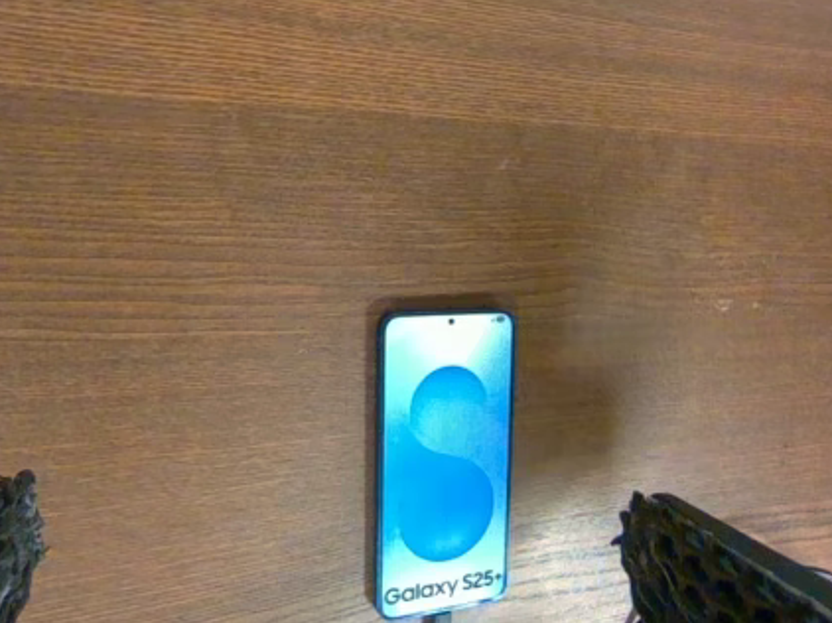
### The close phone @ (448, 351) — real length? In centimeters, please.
about 15.7 cm

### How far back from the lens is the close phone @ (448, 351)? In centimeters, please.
about 32.2 cm

